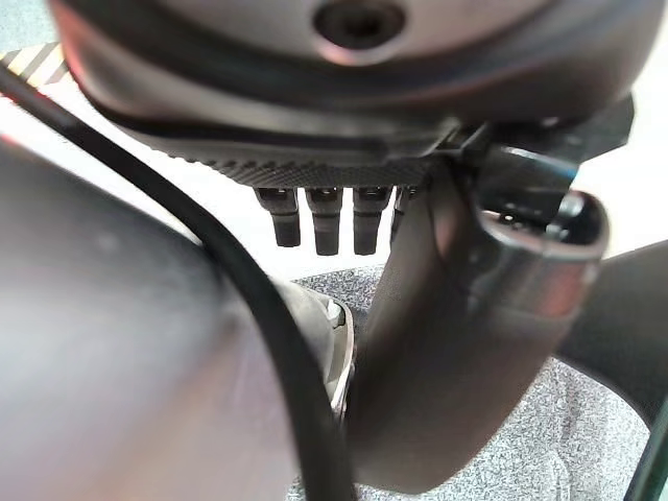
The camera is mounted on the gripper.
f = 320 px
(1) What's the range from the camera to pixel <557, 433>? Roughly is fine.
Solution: Pixel <557, 433> sits about 542 mm away.
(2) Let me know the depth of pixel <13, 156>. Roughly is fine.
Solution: Approximately 58 mm.
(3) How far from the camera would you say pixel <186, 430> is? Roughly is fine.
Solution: The camera is 73 mm from pixel <186, 430>.
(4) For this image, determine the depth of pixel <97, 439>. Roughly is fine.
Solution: Looks like 57 mm.
